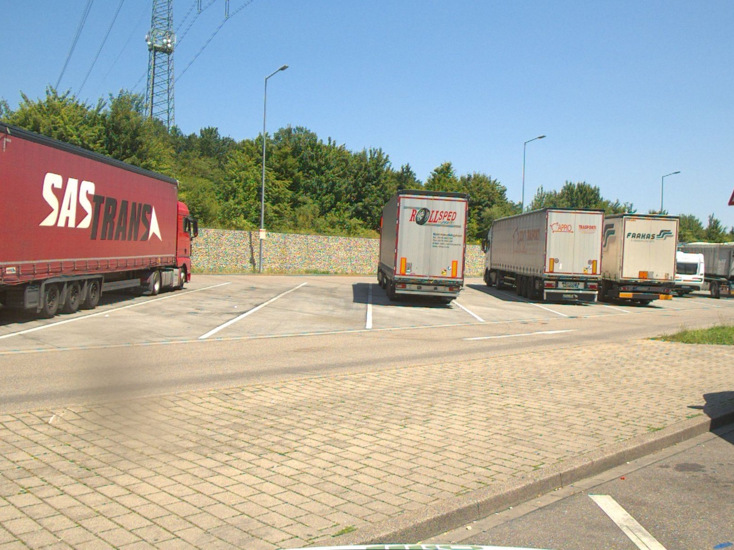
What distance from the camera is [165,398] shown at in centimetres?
748

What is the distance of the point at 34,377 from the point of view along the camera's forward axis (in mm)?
9843

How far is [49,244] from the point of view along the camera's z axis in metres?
17.4

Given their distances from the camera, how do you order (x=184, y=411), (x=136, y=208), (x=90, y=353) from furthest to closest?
(x=136, y=208), (x=90, y=353), (x=184, y=411)

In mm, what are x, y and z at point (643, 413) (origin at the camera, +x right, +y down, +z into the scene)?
(2870, 1366, 7623)

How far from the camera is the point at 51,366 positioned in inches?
430

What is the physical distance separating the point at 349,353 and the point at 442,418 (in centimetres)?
609

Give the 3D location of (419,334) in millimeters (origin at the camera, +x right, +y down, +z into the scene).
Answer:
(1237, 1326, 17398)

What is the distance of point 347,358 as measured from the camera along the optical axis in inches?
481

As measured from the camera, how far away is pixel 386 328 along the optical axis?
19.1 meters

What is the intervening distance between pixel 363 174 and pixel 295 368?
50.6m

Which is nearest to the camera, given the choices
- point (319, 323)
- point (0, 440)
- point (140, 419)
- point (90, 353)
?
point (0, 440)

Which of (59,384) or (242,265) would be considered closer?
(59,384)

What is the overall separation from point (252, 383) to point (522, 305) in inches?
846

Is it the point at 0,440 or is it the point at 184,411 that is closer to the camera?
the point at 0,440

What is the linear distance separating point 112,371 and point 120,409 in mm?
3634

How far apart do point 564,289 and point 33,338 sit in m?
23.2

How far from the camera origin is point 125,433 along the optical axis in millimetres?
6085

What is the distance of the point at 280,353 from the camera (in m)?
12.8

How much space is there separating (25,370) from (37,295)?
6953 mm

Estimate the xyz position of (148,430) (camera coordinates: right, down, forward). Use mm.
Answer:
(-1789, 1218, 6131)

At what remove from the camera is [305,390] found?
8.26 m

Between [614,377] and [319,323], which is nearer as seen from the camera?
[614,377]
